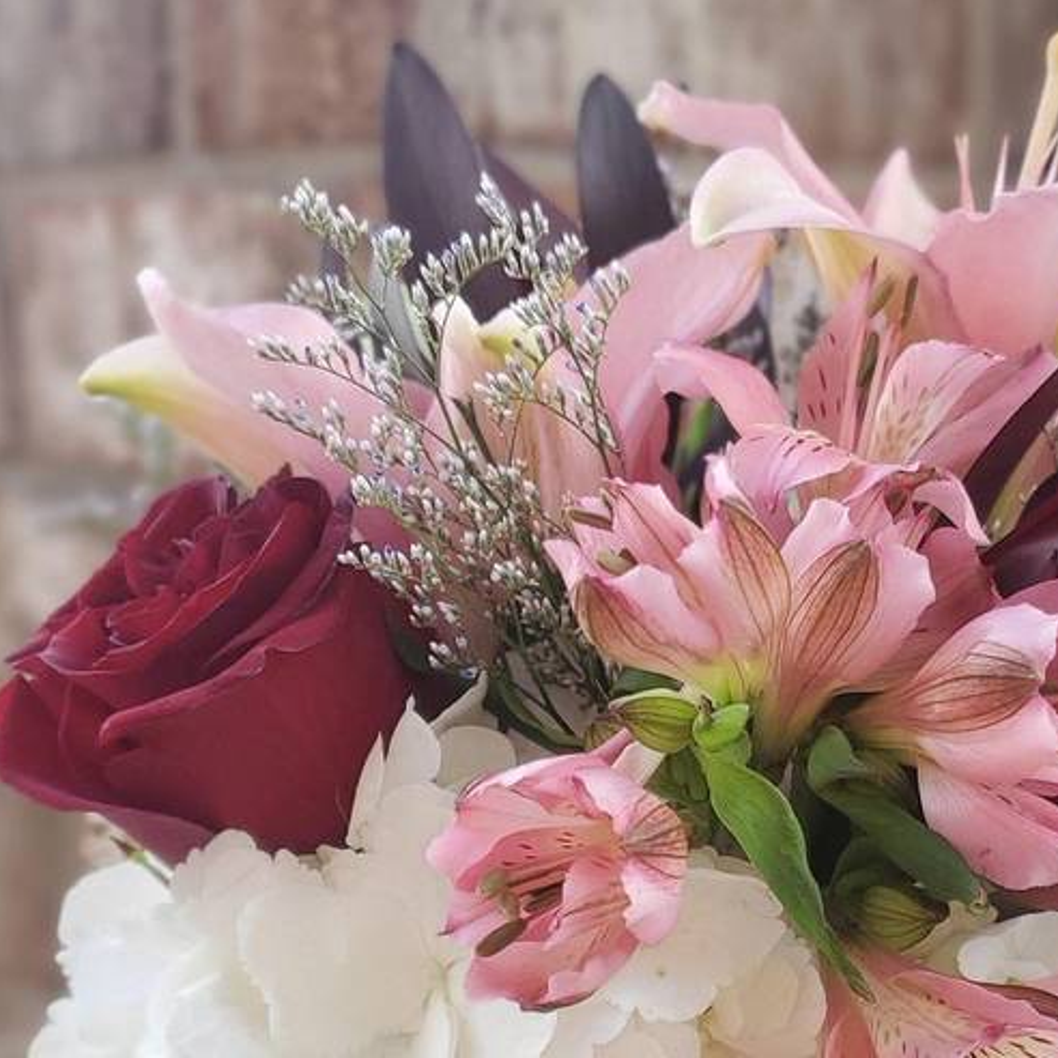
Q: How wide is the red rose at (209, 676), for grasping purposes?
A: 8.1 centimetres
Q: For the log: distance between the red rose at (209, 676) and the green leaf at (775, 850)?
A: 11.8 centimetres
